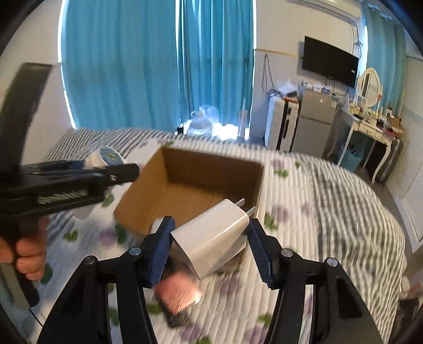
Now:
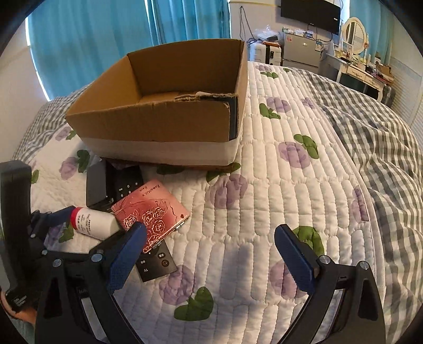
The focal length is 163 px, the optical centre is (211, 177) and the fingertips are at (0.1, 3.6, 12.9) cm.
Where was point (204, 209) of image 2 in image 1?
[213, 294]
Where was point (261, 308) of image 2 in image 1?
out of view
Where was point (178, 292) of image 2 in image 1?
[191, 336]
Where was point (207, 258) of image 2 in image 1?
[211, 322]
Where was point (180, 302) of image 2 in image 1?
[191, 341]
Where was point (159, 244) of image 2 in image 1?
[182, 311]
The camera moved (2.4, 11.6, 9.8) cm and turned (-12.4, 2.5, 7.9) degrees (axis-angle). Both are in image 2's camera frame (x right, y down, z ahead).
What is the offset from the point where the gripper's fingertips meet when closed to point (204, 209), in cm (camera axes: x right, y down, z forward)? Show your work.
In image 1: (213, 294)
Lens distortion: too large to triangulate
Estimated depth ≈ 18.3 cm
Right of the camera = (x - centre x) × depth / focal length = (204 - 211) × 18.3 / 163 = -0.8 cm
Down from the camera = (y - centre y) × depth / focal length = (209 - 177) × 18.3 / 163 = 3.6 cm
Offset = (right, down, depth) - fingertips = (-0.8, 3.6, 18.3) - (0.1, 3.6, 12.9) = (-0.9, 0.0, 5.4) cm
Between the fingers? no
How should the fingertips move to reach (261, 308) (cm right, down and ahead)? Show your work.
In image 1: out of view, so can't triangulate
Estimated depth ≈ 11.0 cm
Right of the camera ≈ 4.6 cm
Down from the camera ≈ 12.1 cm
Offset = (right, down, depth) - fingertips = (4.6, 12.1, 11.0) - (0.1, 3.6, 12.9) = (4.5, 8.5, -1.9) cm
Between the fingers? no
